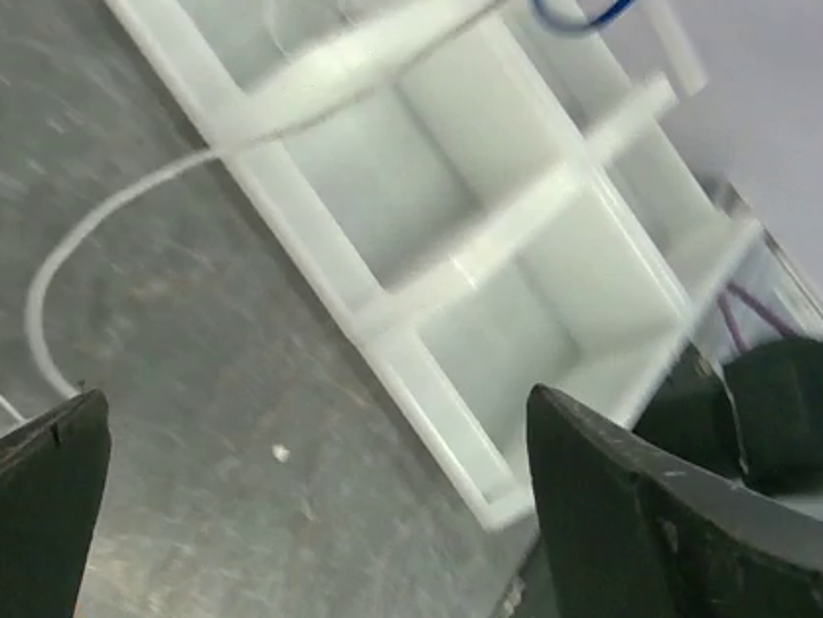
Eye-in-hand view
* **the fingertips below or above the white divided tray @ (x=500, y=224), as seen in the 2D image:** below
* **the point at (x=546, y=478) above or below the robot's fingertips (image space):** below
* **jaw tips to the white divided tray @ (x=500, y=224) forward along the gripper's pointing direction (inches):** 8
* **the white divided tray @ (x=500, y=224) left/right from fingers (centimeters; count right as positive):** 9
